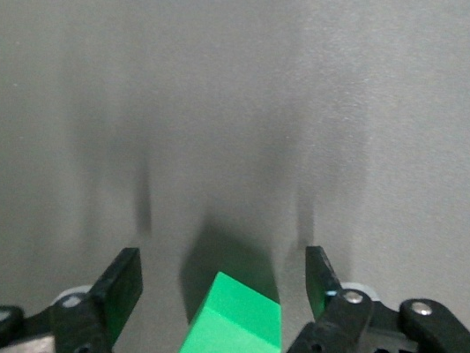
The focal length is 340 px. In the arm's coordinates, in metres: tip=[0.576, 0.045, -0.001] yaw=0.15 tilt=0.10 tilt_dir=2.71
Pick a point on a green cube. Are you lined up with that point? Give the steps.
Green cube: at (233, 317)
Spot straight below the gripper: (223, 274)
Offset right in the image ≈ 0.009 m
Offset up in the image ≈ -0.003 m
Image right, in the arm's axes = (cos(yaw), sin(yaw)) = (cos(0.15), sin(0.15)) = (0.989, 0.149)
Image up, in the arm's axes = (-sin(yaw), cos(yaw)) = (-0.149, 0.989)
Move = offset right · image right + offset up · image up = 0.009 · (0.989, 0.149) + (-0.003) · (-0.149, 0.989) = (0.009, -0.002) m
New position = tip + move = (0.576, 0.045) + (0.009, -0.002) = (0.585, 0.043) m
Length of the move = √(0.009² + (-0.002)²) = 0.009 m
Lined up (within 0.02 m)? 0.009 < 0.02, so yes
